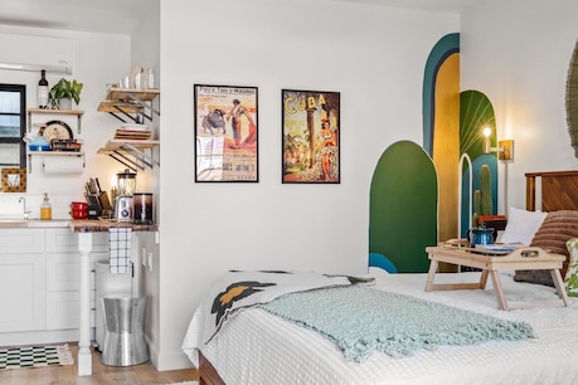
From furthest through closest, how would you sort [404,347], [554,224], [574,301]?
[554,224] → [574,301] → [404,347]

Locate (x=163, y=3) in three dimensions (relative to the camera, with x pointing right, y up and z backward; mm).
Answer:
(-847, 1275, -4441)

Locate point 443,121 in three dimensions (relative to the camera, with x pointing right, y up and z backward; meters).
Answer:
(1.23, 0.57, -5.28)

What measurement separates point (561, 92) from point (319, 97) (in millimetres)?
1652

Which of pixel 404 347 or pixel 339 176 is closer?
pixel 404 347

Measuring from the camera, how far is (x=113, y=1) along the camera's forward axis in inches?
192

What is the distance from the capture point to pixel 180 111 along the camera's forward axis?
4527mm

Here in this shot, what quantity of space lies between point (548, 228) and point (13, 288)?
156 inches

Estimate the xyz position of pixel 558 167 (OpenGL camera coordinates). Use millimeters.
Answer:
(1730, 158, -4262)

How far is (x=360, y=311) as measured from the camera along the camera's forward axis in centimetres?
258

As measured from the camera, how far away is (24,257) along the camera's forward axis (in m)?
5.27

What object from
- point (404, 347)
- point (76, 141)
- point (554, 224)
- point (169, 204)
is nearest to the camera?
point (404, 347)

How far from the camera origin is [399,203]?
5.15 meters

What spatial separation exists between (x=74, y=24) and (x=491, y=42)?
3.39 metres

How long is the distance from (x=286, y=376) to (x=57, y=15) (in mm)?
4076

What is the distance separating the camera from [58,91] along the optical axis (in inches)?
225

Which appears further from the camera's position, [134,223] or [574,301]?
[134,223]

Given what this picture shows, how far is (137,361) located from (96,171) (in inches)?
78.8

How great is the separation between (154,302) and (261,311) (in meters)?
2.05

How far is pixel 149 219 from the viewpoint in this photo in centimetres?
480

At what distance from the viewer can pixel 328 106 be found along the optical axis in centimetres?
491

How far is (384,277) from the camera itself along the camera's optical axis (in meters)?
3.78
